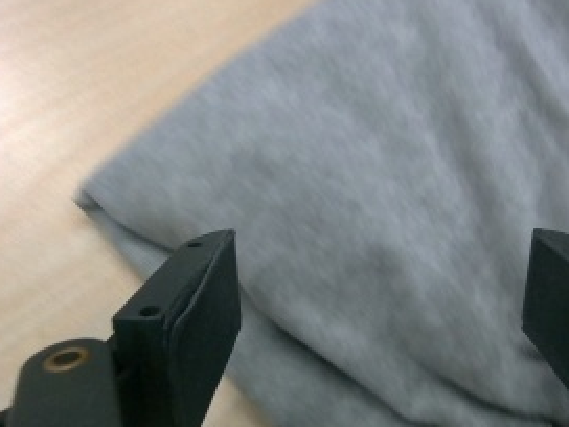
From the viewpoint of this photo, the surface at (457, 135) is 17.2 centimeters away.
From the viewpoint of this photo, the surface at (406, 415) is 11.9 centimeters away.
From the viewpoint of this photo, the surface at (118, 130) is 18.0 centimeters away.
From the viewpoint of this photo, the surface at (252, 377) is 12.9 centimeters away.
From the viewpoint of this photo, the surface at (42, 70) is 19.8 centimeters away.
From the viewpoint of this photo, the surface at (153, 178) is 16.1 centimeters away.
